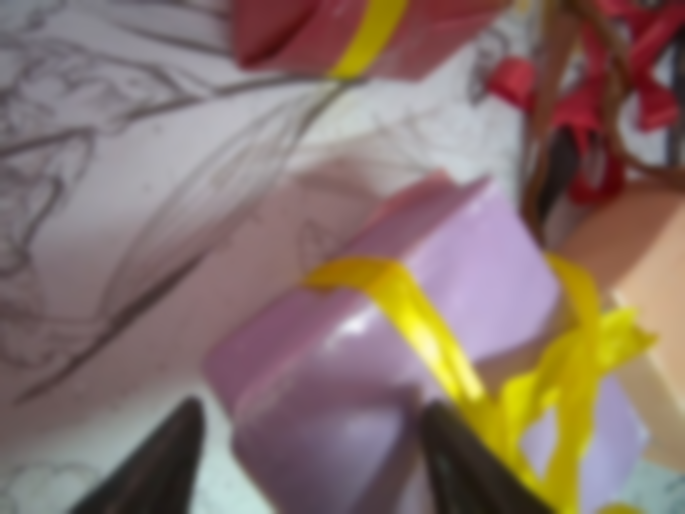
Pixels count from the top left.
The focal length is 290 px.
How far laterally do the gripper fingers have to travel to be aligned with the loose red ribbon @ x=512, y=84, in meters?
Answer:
0.152 m to the right.
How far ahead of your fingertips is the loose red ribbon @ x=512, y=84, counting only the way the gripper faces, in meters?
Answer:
0.186 m.
